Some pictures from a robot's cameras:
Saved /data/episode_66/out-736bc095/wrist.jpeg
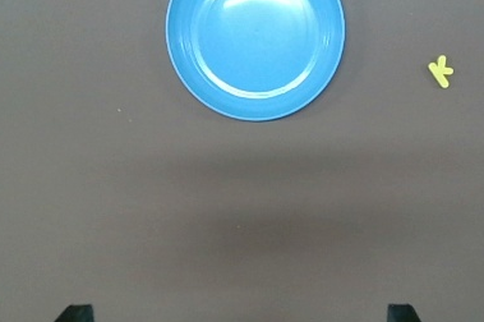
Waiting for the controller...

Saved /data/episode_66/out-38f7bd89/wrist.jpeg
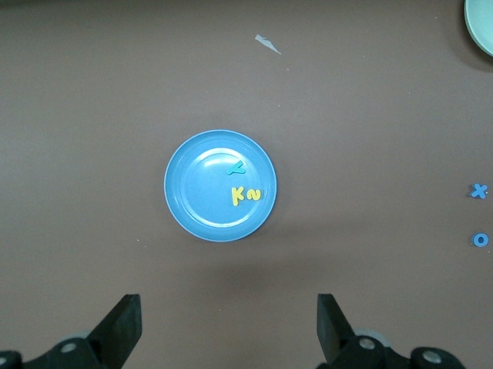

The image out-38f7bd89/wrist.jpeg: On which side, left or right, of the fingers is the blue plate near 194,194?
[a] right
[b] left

b

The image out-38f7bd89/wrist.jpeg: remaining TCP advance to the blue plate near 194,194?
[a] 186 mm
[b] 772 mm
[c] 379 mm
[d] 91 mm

c

